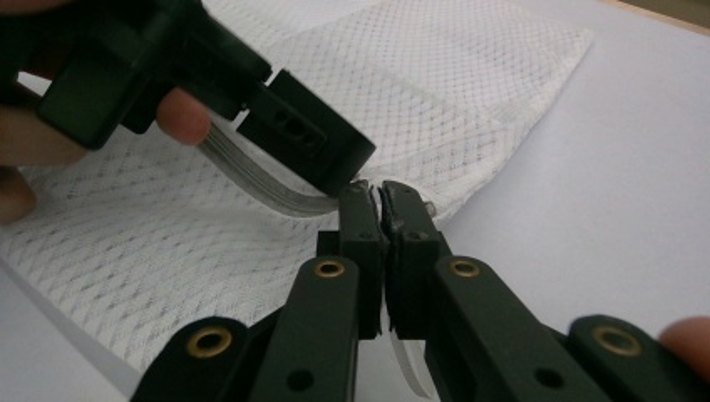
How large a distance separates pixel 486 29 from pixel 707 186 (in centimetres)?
18.2

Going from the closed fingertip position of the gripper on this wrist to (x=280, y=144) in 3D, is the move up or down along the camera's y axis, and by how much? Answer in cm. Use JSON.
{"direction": "up", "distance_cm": 2.3}

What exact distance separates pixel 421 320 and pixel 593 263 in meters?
0.121

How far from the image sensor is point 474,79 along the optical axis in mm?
243

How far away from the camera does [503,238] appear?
0.165m

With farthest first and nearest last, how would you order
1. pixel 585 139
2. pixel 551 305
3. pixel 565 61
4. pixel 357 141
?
pixel 565 61, pixel 585 139, pixel 551 305, pixel 357 141

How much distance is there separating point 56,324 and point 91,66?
0.308ft

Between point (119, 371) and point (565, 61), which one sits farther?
point (565, 61)

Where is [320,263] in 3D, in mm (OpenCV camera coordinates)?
(-7, 13, 73)

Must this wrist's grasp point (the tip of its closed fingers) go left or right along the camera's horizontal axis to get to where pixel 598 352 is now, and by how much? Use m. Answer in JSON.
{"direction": "right", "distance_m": 0.027}

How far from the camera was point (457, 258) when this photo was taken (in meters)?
0.074

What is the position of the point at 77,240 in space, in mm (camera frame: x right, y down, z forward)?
(-112, 16, 147)

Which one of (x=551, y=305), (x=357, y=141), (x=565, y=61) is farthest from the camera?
(x=565, y=61)

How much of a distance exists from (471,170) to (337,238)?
11.5 centimetres

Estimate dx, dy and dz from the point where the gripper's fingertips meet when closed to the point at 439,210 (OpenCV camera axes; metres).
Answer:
(0.029, -0.002, 0.050)

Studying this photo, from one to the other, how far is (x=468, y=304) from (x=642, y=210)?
17.4cm

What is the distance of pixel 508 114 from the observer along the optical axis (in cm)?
21.9

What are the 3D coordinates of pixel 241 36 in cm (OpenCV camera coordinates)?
(-8.0, -11.7, 25.8)

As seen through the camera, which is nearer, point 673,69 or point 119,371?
point 119,371

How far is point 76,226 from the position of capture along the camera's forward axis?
150 mm

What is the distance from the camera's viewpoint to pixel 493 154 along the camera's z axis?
0.624 ft

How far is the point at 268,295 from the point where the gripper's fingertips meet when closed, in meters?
0.050

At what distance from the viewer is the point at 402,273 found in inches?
3.04

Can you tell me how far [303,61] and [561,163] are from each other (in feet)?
0.556

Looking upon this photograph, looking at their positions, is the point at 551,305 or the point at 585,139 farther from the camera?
the point at 585,139

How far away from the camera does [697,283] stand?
0.156 m

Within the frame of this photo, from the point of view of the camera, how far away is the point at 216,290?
13.0 centimetres
